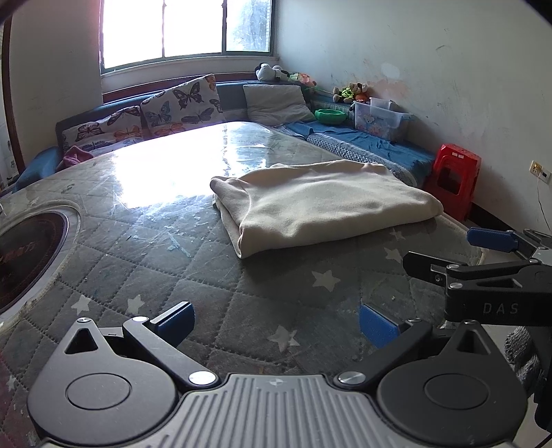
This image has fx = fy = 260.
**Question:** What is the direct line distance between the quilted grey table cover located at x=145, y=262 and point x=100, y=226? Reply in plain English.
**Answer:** The distance from the quilted grey table cover located at x=145, y=262 to point x=100, y=226 is 10.9 cm.

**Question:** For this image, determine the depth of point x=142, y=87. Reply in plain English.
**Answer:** The range from the camera to point x=142, y=87 is 167.3 cm.

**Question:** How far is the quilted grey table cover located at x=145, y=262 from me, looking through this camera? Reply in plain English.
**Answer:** The quilted grey table cover located at x=145, y=262 sits 21.8 cm from the camera.

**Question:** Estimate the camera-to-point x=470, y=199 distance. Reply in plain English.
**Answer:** Along the camera's viewing axis, point x=470, y=199 is 135.1 cm out.

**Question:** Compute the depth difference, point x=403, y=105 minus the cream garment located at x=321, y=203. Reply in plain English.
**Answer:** The camera's distance to point x=403, y=105 is greater than its distance to the cream garment located at x=321, y=203 by 137.5 cm.

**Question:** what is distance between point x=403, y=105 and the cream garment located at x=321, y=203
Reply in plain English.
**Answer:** Point x=403, y=105 and the cream garment located at x=321, y=203 are 198.4 cm apart.

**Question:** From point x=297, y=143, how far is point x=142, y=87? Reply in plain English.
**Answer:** The real-world distance between point x=297, y=143 and point x=142, y=87 is approximately 203.0 cm.

